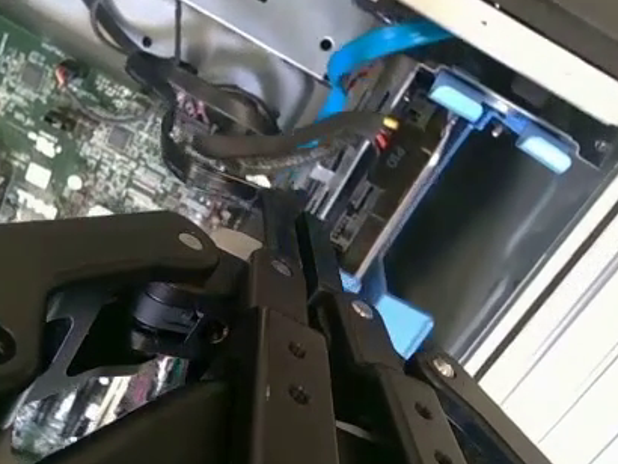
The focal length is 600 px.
What's the camera depth reading for the connector at [389, 146]?
0.194 meters
Please report the distance between the lens and the disk at [389, 189].
0.204 meters
What distance is the spot at pixel [547, 362] from the camera at?
0.392 meters
distance from camera to the spot at pixel [576, 433]?
0.407 meters
what depth is the spot at pixel [256, 33] at
0.239 meters
Which sits in front relative to the camera, the spot at pixel [430, 152] or the spot at pixel [514, 366]?
the spot at pixel [430, 152]
